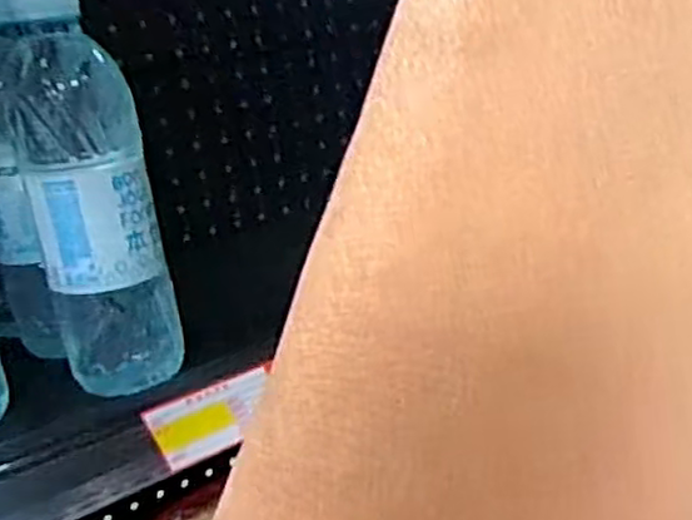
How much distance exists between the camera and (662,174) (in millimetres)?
118

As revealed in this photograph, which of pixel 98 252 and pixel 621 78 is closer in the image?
pixel 621 78

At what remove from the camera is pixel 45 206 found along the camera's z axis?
0.440 meters

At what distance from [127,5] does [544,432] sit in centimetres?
62.2

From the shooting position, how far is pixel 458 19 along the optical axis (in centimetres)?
12.0

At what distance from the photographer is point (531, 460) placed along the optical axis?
0.381 ft

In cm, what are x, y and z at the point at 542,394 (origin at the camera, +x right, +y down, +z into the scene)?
(2.8, 1.9, 11.5)

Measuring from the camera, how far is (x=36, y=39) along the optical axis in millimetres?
433

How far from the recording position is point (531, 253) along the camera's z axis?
11.4 centimetres

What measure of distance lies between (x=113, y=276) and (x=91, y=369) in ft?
0.232

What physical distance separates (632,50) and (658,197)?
21 millimetres

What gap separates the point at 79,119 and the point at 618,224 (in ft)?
1.196

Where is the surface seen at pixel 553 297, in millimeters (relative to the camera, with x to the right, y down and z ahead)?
(29, 5, 114)

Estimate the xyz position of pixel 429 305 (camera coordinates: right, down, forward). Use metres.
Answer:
(0.011, 0.006, 0.112)

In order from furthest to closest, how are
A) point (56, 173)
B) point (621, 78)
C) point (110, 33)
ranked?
point (110, 33) → point (56, 173) → point (621, 78)

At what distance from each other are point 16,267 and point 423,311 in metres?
0.461

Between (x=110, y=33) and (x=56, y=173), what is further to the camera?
(x=110, y=33)

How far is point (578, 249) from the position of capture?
115 millimetres

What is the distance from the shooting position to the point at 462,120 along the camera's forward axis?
118 mm

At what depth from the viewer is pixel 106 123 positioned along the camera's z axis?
442 millimetres

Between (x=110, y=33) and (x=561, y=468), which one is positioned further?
(x=110, y=33)

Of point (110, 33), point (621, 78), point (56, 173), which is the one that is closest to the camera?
point (621, 78)
